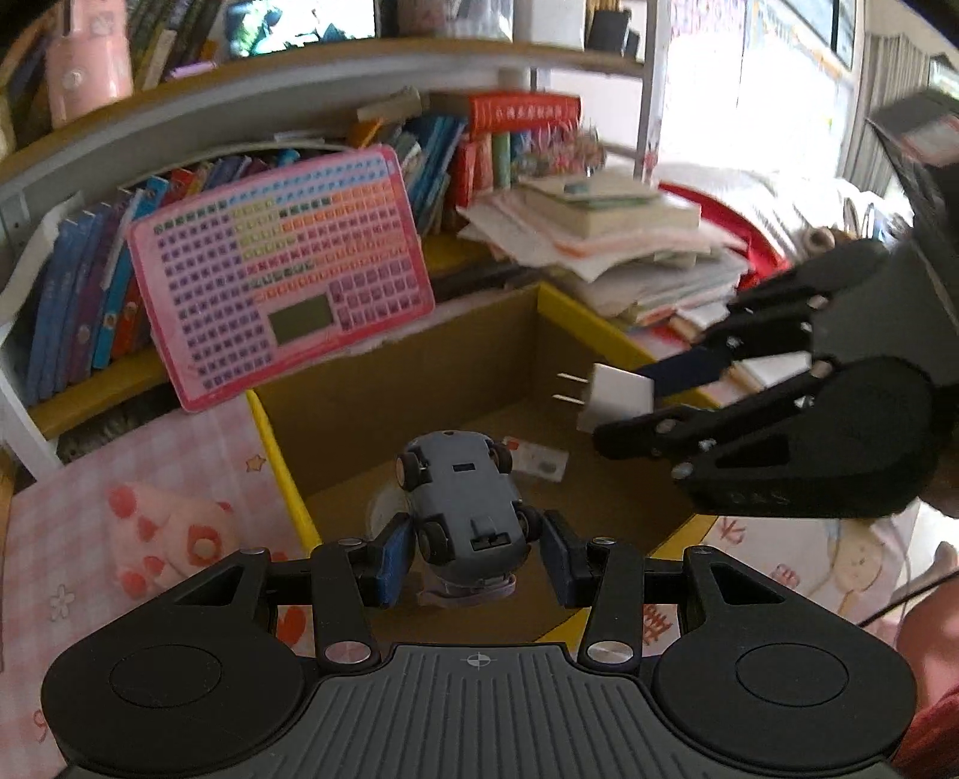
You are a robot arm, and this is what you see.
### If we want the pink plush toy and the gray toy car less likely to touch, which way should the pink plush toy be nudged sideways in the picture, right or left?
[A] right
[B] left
B

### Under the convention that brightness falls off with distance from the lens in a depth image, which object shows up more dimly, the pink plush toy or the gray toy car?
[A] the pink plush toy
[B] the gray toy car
A

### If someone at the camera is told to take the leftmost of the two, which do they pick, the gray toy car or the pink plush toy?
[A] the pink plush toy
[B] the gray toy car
A

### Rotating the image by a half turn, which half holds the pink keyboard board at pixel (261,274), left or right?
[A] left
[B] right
B

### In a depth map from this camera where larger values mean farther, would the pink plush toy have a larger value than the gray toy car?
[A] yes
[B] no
A

